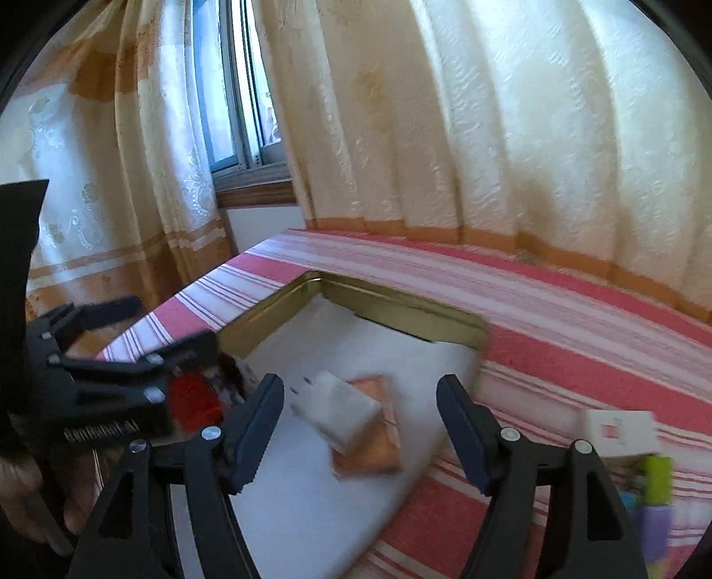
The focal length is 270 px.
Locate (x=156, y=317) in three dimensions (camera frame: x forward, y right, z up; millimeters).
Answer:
(360, -333, -17)

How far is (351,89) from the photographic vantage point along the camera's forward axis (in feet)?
1.055

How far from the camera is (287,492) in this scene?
0.475 ft

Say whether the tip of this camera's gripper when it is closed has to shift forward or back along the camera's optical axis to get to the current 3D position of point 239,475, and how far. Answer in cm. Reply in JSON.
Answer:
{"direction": "back", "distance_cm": 6.6}

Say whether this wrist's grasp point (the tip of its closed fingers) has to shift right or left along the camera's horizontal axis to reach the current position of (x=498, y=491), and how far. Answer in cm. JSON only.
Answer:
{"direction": "right", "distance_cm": 3.5}

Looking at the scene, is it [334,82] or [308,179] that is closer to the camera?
[334,82]

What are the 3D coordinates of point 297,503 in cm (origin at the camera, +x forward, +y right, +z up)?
(13.9, -4.0, -12.5)

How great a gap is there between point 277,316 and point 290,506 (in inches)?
7.18

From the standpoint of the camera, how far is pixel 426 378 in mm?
210

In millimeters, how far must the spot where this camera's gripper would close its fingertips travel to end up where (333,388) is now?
43

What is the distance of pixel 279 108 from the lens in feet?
1.339

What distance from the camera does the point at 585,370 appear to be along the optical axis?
186mm

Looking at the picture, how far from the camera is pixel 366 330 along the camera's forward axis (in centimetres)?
26.7

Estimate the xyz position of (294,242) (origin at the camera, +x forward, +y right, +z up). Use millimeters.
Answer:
(519, -128, 128)

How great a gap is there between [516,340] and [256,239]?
0.775 m

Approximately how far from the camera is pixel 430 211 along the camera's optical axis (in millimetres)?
397

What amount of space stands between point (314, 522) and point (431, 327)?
178 millimetres

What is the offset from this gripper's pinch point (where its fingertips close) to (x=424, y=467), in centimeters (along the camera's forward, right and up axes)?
(2.3, 4.1, -6.8)

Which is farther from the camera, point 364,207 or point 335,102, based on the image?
point 364,207

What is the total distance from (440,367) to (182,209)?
84.2cm

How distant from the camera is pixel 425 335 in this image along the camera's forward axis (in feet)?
0.788

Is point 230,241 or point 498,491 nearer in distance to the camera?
point 498,491

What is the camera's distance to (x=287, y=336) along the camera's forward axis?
10.67 inches

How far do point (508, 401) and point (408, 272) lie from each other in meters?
0.226

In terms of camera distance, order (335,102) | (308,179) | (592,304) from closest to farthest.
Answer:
(592,304), (335,102), (308,179)

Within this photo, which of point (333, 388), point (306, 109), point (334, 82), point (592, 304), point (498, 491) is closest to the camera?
point (498, 491)

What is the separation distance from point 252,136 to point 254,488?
2.879ft
